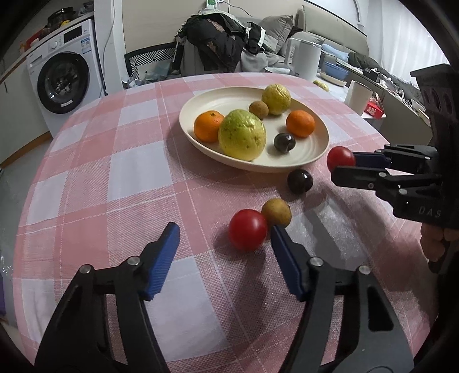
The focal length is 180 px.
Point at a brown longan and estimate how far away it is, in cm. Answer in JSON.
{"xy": [276, 212], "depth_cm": 12.6}
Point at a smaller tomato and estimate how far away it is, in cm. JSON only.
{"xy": [248, 233], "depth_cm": 11.1}
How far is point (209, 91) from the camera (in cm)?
25.0
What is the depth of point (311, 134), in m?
0.220
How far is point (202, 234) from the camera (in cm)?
13.3
